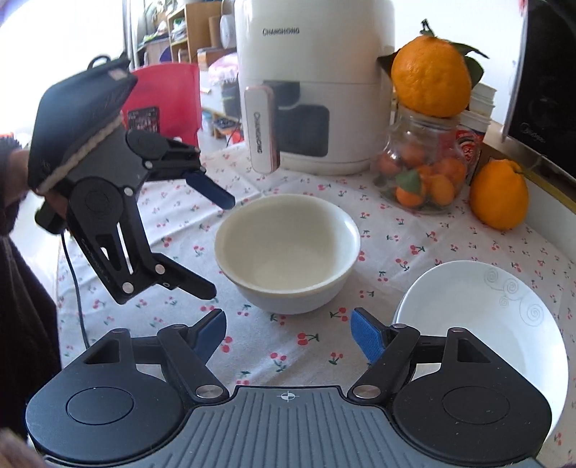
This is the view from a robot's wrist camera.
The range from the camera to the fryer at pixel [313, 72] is 27.9 centimetres.
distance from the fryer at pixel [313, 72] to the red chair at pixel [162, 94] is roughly 34.8 centimetres
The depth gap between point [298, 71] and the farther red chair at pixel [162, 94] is 15.8 centimetres.
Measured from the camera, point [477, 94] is 26.4 centimetres away.
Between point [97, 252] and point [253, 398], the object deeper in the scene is point [97, 252].
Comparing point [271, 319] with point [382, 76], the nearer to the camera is point [271, 319].
